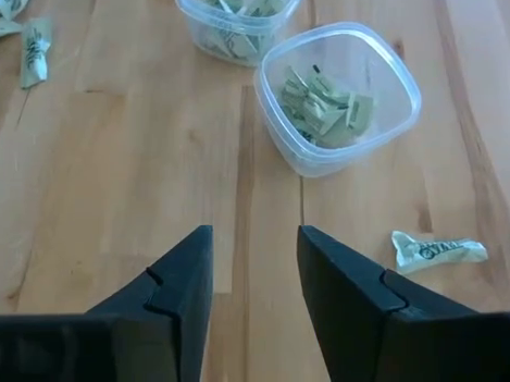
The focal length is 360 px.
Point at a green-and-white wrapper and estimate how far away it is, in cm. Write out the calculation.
Position in the image: (421, 255)
Edges: (397, 253), (473, 241)
Span in the image = √((473 - 397)² + (253 - 241)²) = 77 px
Real span ≈ 4.8 cm
Distance from the camera = focal length · real span / span in the image = 360 · 4.8 / 77 = 22.4 cm
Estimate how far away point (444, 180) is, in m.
0.25
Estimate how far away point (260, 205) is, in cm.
24.0
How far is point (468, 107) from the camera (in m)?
0.27
